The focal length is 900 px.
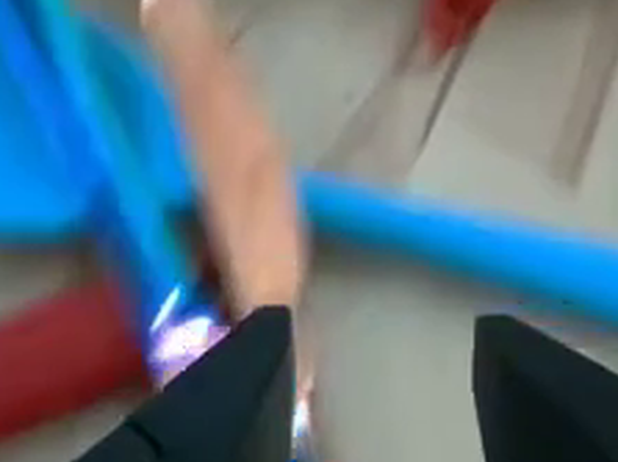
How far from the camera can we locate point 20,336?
0.646 ft

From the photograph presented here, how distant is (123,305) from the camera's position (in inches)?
7.98

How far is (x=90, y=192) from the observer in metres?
0.21

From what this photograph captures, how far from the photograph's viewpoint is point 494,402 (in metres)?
0.10

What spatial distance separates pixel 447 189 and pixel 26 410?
0.423 feet

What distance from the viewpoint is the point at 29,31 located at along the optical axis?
20.3 centimetres

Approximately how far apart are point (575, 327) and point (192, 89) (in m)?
0.13

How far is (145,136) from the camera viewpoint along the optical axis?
0.707 ft

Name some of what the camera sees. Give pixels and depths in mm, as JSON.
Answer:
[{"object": "thin sticks", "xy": [103, 159], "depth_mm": 203}]

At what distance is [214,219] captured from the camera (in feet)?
0.69

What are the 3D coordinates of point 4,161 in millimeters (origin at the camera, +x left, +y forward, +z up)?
(70, 204, 16)

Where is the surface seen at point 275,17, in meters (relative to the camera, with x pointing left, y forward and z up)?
(0.010, 0.264, 0.063)

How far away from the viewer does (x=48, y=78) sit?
204mm

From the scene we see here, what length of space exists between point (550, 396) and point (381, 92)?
191 millimetres

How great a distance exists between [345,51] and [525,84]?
0.06 metres
